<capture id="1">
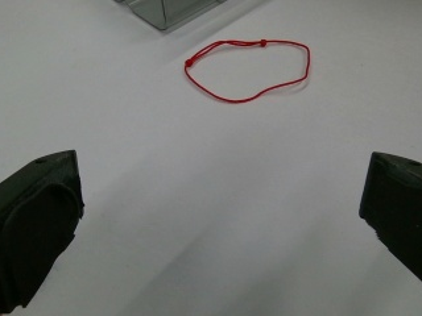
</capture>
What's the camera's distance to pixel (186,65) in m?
0.196 m
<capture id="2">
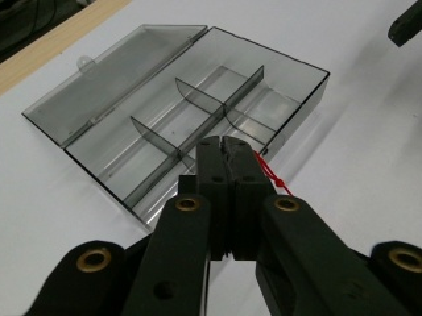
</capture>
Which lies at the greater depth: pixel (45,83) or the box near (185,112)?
pixel (45,83)
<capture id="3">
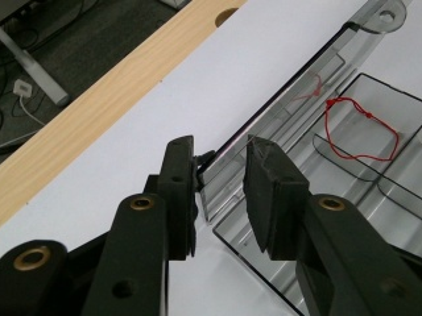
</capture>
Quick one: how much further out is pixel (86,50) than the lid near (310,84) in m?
1.287 m
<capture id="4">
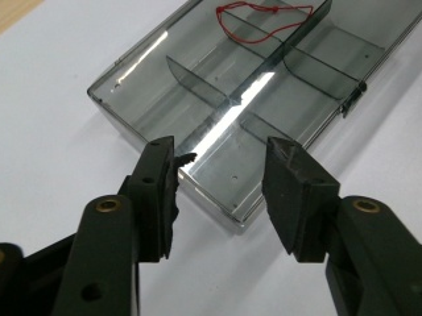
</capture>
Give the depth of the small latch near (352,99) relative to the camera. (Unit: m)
0.158 m
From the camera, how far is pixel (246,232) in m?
0.175 m
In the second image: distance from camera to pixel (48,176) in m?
0.256 m
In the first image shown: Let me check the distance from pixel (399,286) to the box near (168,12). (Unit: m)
0.220 m
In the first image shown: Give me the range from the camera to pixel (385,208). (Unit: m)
0.080 m
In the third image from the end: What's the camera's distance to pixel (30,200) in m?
0.244 m
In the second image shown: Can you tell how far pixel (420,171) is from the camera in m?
0.227 m
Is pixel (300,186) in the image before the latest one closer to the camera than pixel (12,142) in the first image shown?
yes
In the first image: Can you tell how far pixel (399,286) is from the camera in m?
0.121 m
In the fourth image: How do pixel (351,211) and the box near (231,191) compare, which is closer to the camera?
pixel (351,211)
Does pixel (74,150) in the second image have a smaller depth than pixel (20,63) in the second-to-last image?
yes
